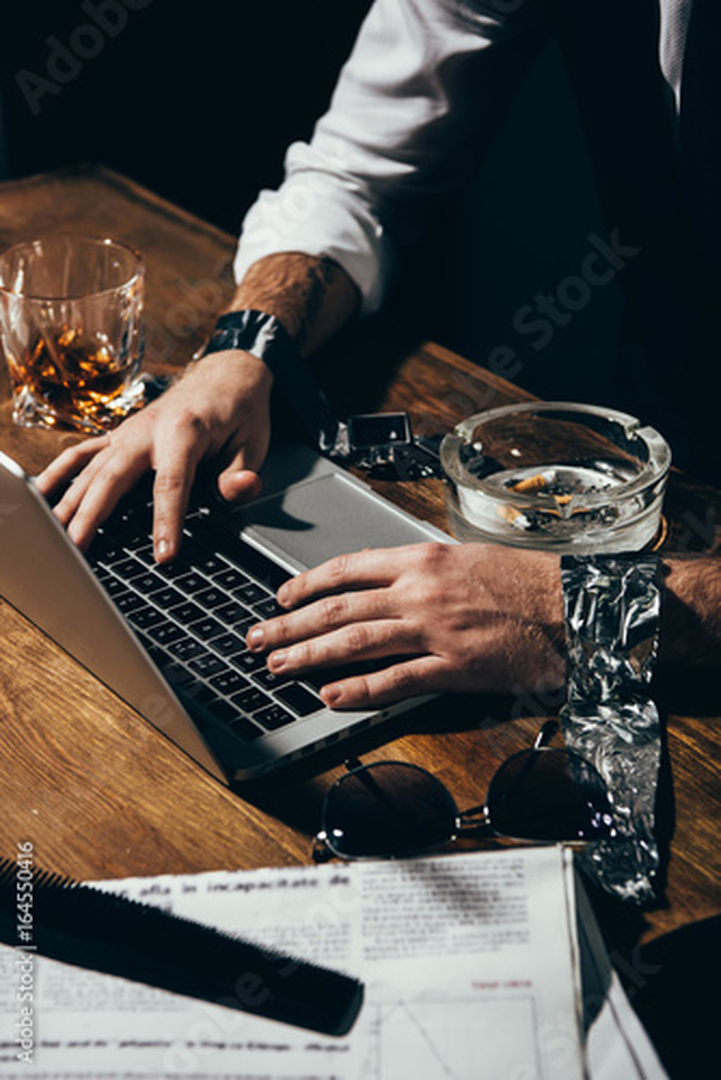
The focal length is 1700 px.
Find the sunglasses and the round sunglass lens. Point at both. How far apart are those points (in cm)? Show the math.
Sunglasses: at (434, 813), depth ≈ 78.3 cm
Round sunglass lens: at (387, 813), depth ≈ 78.1 cm
Gap in the image plane ≈ 2.2 cm
Depth gap = 78.3 - 78.1 = 0.2 cm
Straight-line distance = sqrt(gap in the image plane^2 + depth gap^2) = sqrt(2.2^2 + 0.2^2) = 2.2 cm
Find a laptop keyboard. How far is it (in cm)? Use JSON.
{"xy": [201, 618], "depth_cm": 89.8}
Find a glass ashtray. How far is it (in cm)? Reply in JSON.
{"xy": [555, 478], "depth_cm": 99.4}
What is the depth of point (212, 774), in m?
0.820
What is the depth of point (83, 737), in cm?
84.5
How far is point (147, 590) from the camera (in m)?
0.924
